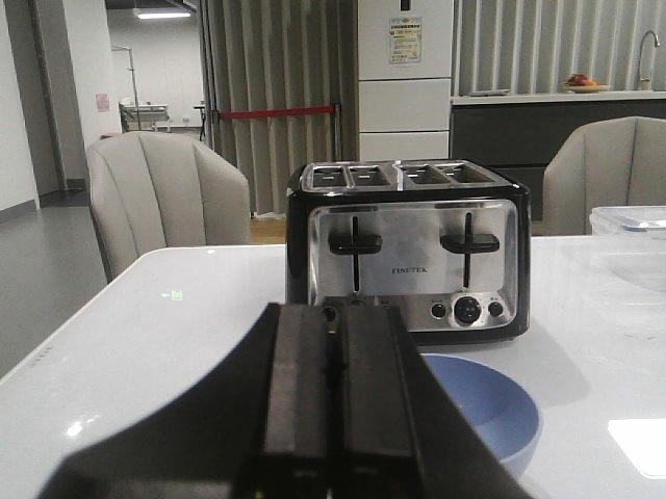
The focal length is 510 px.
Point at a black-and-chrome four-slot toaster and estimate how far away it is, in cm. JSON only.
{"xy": [408, 251], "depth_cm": 52.2}
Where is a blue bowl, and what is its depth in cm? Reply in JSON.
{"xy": [489, 411], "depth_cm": 40.1}
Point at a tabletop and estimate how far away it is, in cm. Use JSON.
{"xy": [157, 344], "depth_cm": 57.9}
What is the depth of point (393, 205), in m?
0.51
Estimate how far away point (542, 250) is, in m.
0.87
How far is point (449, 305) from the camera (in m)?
0.53
